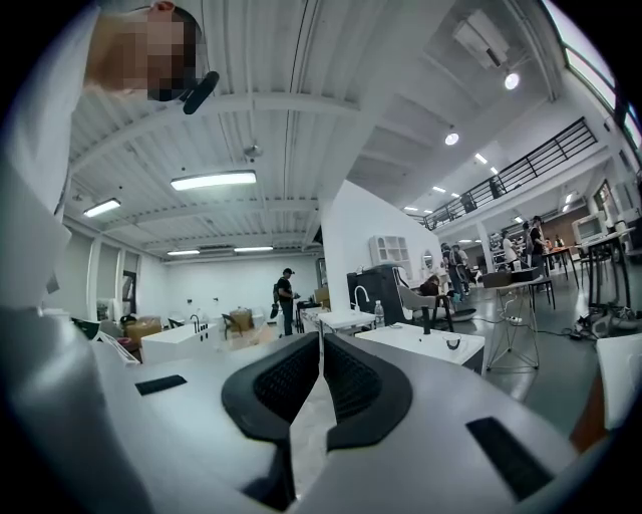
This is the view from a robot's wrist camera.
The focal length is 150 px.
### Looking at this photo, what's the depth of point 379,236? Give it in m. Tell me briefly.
Close to 3.22 meters.

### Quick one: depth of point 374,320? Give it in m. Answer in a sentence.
I'd say 1.45 meters.

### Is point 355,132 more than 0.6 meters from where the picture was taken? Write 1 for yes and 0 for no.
1

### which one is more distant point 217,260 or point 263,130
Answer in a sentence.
Point 217,260 is farther.

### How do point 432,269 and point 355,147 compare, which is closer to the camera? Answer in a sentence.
It's point 355,147.

